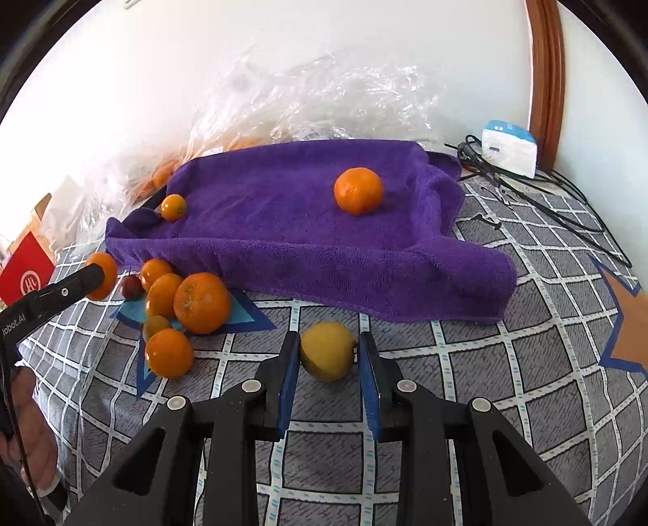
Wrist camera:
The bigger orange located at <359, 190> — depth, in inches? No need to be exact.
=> The bigger orange located at <359, 190> sits about 7 in away.
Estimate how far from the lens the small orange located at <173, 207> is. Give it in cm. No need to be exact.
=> Roughly 24 cm from the viewpoint.
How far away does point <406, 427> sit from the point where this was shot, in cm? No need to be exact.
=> 6 cm or so.
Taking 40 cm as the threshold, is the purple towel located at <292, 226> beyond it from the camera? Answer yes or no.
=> No.
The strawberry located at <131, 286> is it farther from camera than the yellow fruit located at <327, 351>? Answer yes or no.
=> Yes.
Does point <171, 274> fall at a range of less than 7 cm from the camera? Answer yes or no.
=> No.
